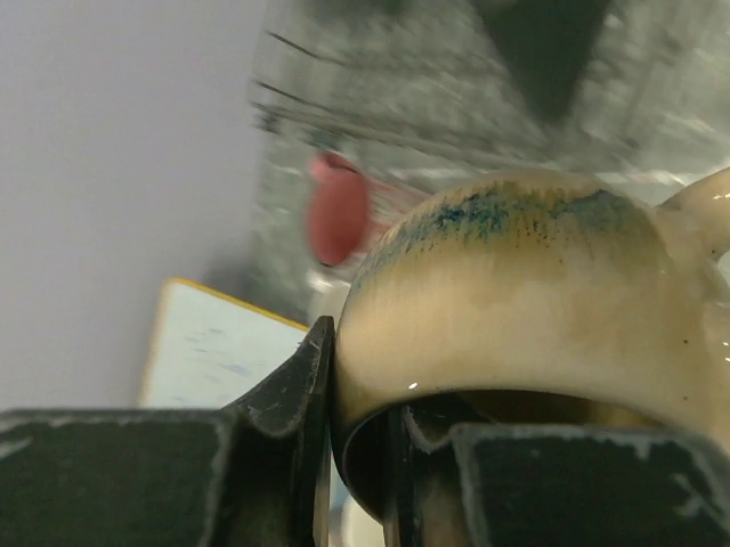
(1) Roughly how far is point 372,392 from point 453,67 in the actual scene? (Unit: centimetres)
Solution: Best guess: 42.9 centimetres.
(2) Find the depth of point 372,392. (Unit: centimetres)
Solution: I'd say 9.2 centimetres.
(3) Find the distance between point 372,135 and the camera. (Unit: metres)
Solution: 0.516 metres from the camera.
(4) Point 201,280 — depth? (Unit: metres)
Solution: It's about 0.654 metres away.
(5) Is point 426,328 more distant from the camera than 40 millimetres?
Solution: yes
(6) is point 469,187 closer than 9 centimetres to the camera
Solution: no
